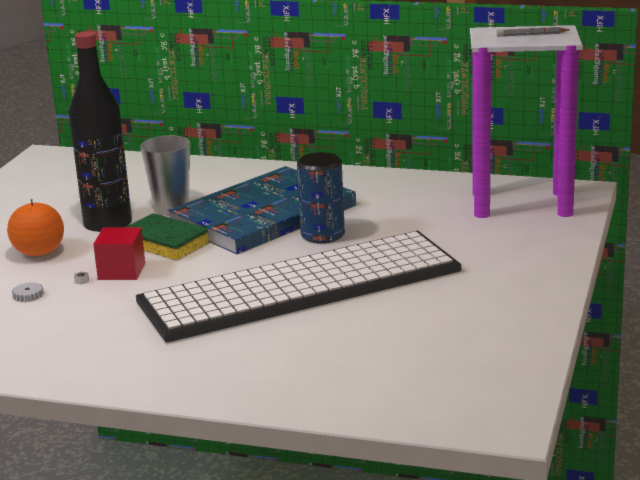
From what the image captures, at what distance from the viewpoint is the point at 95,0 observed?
96.13 inches

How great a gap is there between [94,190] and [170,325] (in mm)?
381

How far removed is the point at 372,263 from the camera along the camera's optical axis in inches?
75.00

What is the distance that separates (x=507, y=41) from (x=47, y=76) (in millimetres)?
3499

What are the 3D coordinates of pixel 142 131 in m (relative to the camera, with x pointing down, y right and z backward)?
(-0.201, -0.329, -2.526)

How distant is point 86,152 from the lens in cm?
203.8

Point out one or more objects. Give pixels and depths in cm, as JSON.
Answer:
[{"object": "gear", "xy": [27, 292], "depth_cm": 188.7}, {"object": "cup", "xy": [167, 171], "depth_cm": 209.6}]

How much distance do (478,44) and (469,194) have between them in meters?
0.28

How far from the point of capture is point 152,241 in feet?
6.56

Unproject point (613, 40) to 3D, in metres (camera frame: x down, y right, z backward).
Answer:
(-0.323, 0.475, -2.206)

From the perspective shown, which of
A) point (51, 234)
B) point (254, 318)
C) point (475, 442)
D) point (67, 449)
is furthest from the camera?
point (67, 449)

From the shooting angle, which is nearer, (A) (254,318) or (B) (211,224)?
(A) (254,318)

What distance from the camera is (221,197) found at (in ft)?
6.99

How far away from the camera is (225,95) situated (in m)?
2.45

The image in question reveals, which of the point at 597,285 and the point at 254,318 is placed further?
the point at 597,285

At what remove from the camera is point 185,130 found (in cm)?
249.9

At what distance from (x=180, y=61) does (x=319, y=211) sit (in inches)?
23.19

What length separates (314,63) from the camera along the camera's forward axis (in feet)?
7.78
